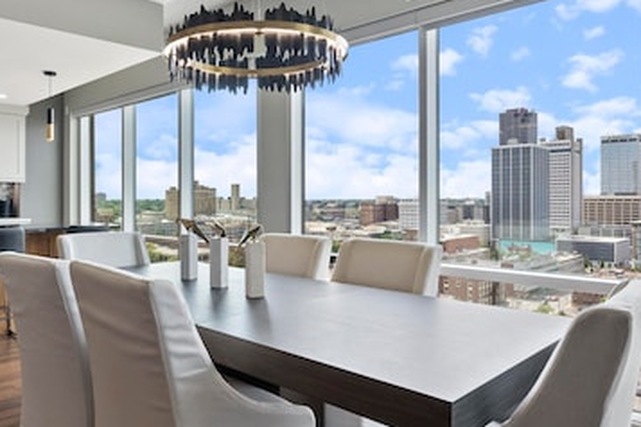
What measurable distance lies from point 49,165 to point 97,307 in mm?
6663

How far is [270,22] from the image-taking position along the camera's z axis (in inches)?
81.7

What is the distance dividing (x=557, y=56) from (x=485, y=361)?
2.41 metres

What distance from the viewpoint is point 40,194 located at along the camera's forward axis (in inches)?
281

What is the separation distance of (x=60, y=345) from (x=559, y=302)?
8.57 feet

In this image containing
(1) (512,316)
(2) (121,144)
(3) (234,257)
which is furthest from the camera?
(2) (121,144)

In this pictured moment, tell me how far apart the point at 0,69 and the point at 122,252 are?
2.85 metres

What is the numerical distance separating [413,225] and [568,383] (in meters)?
2.77

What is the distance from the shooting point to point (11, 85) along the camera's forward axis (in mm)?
5355

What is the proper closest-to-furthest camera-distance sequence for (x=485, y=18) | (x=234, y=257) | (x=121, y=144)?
(x=485, y=18), (x=234, y=257), (x=121, y=144)

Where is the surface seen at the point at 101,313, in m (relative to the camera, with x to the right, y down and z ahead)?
(-0.63, 0.28, 1.49)

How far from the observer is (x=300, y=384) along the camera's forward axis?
1416 mm

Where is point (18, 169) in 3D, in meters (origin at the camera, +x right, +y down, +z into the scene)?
(-3.97, -0.58, 6.69)

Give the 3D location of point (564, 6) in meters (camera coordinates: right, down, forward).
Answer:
(1.35, -1.17, 3.22)

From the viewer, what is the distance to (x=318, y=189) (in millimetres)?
4393

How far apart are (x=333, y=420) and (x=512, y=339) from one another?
2.97 feet

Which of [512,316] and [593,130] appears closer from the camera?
[512,316]

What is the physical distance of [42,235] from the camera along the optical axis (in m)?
4.75

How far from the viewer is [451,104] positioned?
3.68 m

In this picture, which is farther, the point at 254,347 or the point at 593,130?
the point at 593,130

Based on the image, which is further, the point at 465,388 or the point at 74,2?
the point at 74,2

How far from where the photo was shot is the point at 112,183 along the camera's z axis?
670 cm

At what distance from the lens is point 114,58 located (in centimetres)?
451
